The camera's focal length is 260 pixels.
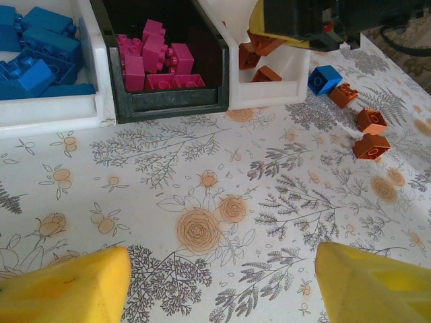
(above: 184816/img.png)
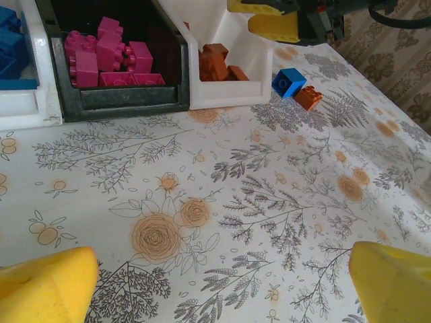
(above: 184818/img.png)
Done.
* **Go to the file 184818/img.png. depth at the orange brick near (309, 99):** 41 centimeters.
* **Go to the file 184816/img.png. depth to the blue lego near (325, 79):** 40 centimeters.
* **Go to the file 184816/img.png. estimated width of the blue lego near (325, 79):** 5 centimeters.
